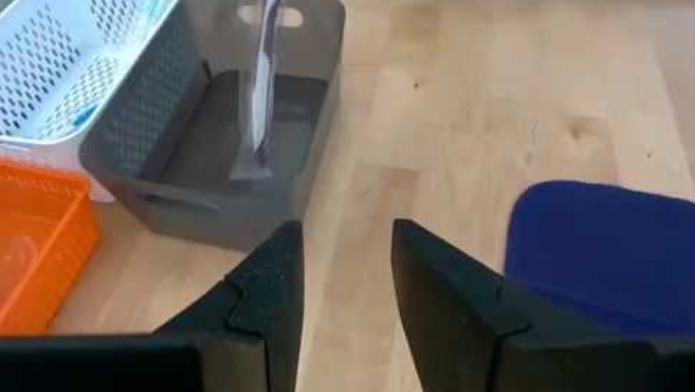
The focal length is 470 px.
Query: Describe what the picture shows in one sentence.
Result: A black gripper is held over a light wooden table with white, grey and orange plastic baskets on the left and a dark blue item with rounded corners on the right.
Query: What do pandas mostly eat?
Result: Pandas mostly eat bamboo.
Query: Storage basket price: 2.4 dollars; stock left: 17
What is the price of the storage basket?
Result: 2.4 dollars
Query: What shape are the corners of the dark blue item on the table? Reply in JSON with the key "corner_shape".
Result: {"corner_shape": "rounded"}
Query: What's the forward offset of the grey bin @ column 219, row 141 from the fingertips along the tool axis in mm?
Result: 269 millimetres
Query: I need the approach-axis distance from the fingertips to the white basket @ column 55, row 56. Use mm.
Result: 339 millimetres
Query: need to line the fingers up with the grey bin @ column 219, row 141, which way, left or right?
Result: left
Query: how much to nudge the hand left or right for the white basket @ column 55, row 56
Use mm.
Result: 241 millimetres to the left
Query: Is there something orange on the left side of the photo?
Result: Yes, there is an orange plastic basket on the left.
